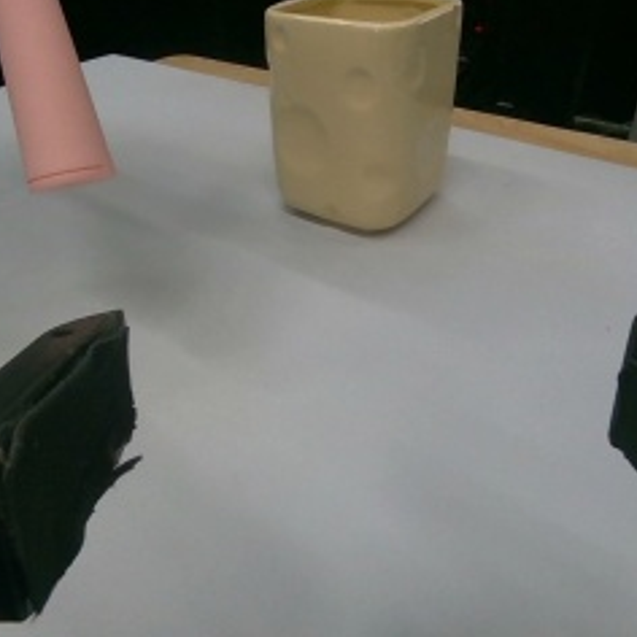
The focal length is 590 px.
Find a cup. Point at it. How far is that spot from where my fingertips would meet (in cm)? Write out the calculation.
Where the fingertips would meet: at (358, 346), depth ≈ 11.2 cm
Cup: at (363, 44), depth ≈ 26.5 cm
Ahead = object depth − fingertip depth = 26.5 − 11.2 = 15.3 cm
Right of the fingertips ≈ 1.4 cm
Down from the fingertips ≈ -12.8 cm
Straight-line distance = √(ahead² + right² + down²) = √(15.3² + 1.4² + (-12.8)²) = 20.0 cm
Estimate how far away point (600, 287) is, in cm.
28.6
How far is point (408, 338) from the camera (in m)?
0.261
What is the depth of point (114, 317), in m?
0.088
